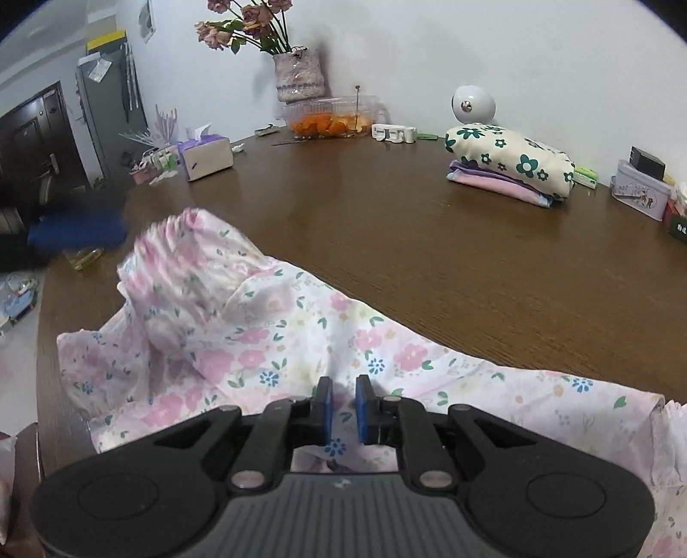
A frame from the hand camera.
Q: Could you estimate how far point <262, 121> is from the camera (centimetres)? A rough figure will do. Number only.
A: 99
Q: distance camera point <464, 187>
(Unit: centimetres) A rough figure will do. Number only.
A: 34
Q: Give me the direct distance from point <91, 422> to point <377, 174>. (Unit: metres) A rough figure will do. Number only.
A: 0.41
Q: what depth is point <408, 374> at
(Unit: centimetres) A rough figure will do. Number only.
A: 15
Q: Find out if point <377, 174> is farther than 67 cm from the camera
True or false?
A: False
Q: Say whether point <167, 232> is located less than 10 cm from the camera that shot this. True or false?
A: False
